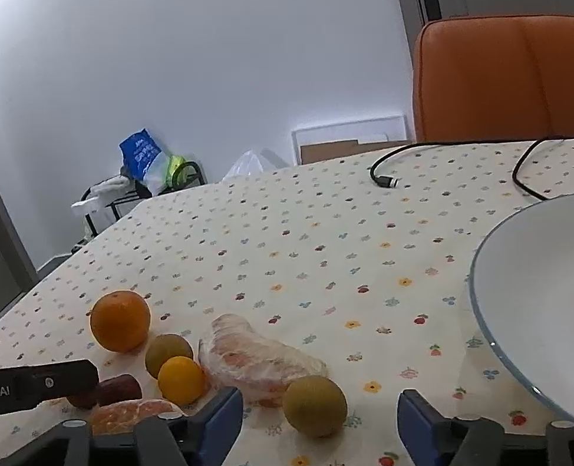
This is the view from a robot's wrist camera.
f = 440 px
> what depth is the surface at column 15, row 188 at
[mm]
The camera is 2428mm from the surface at column 15, row 188.
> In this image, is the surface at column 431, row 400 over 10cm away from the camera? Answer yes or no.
Yes
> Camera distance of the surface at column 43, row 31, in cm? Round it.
192cm, roughly.
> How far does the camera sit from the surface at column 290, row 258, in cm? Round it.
About 33cm.
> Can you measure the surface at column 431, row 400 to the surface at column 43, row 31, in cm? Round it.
It's about 251cm.
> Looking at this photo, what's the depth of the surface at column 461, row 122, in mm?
That's 522mm.
